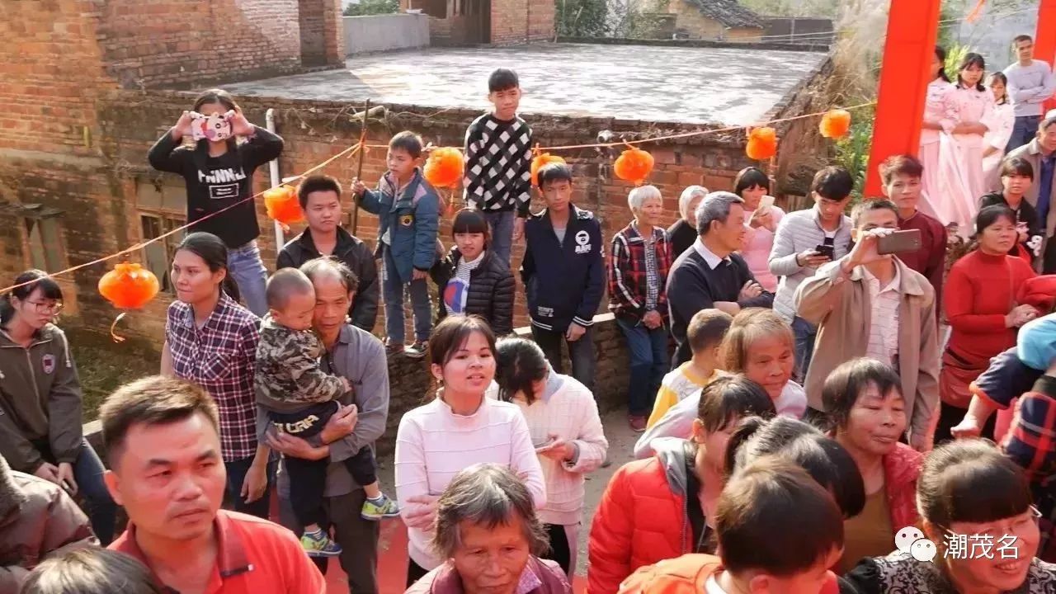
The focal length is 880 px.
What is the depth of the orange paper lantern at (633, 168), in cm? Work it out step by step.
Edge pixels: (616, 158), (651, 172)
Physical size ≈ 29.2 cm
Size in pixels = √((651 - 616)² + (172 - 158)²) = 38 px
Distance = focal length · physical size / size in pixels = 880 · 29.2 / 38 = 676.2 cm
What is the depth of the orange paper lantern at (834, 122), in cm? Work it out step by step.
Edge pixels: (818, 124), (850, 124)
Physical size ≈ 30.5 cm
Size in pixels = 850 - 818 = 32 px
Distance = focal length · physical size / size in pixels = 880 · 30.5 / 32 = 838.8 cm
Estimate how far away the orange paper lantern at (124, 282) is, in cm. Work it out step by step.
Edge pixels: (97, 286), (160, 286)
Physical size ≈ 37.9 cm
Size in pixels = 160 - 97 = 63 px
Distance = focal length · physical size / size in pixels = 880 · 37.9 / 63 = 529.4 cm
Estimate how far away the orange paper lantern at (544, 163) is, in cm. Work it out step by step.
Edge pixels: (532, 183), (564, 159)
Physical size ≈ 30.9 cm
Size in pixels = √((564 - 532)² + (183 - 159)²) = 40 px
Distance = focal length · physical size / size in pixels = 880 · 30.9 / 40 = 679.8 cm
